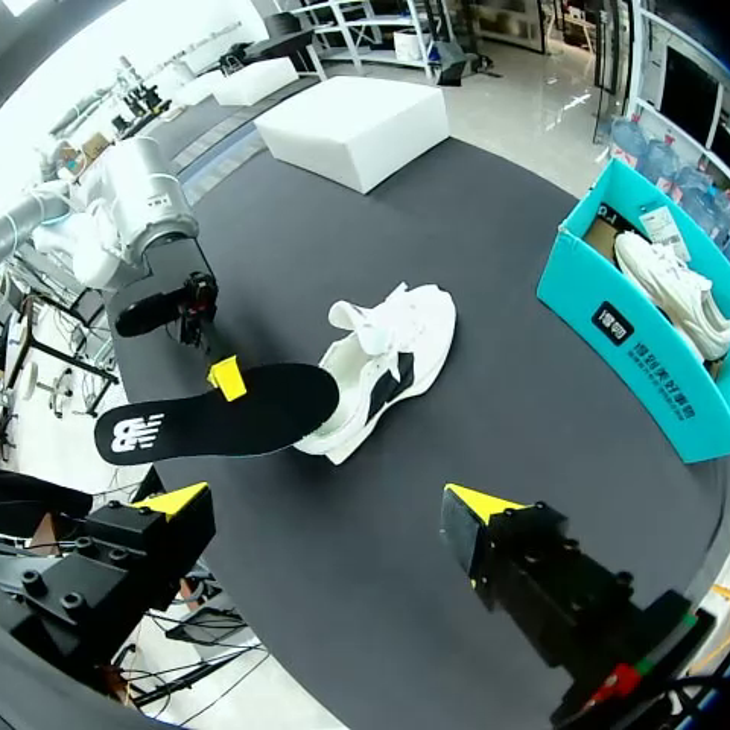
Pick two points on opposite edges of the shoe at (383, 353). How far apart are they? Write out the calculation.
Actual span ~ 21.4 cm
Edges: (360, 444), (401, 284)
Apparent span = sqrt((401 - 360)**2 + (444 - 284)**2) = 165 px
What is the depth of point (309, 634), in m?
0.355
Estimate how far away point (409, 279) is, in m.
0.490
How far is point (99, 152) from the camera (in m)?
2.460
